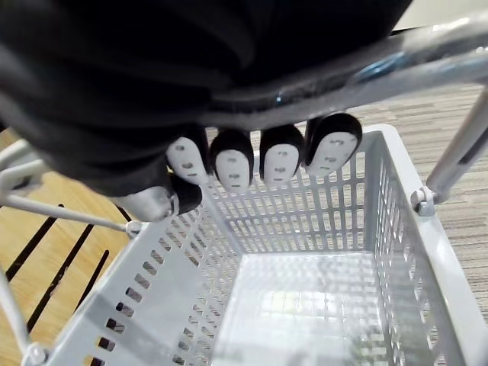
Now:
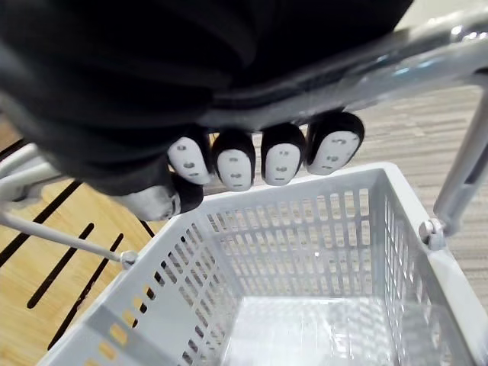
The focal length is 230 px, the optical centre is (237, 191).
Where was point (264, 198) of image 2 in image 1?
hidden
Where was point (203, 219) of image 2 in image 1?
hidden
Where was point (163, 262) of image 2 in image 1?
hidden
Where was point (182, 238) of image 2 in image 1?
hidden
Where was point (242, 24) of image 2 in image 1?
on the gripper
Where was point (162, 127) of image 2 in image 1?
on the gripper
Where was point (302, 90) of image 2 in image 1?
on the gripper
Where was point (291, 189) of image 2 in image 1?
hidden
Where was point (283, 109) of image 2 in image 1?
on the gripper
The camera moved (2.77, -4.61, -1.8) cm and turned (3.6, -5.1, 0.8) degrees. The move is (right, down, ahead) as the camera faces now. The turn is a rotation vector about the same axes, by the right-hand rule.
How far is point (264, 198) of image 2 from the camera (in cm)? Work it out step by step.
In image 1: hidden, so can't triangulate
Estimated depth ≈ 28.9 cm
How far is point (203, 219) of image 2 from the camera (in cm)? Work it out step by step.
In image 1: hidden, so can't triangulate
Estimated depth ≈ 32.9 cm
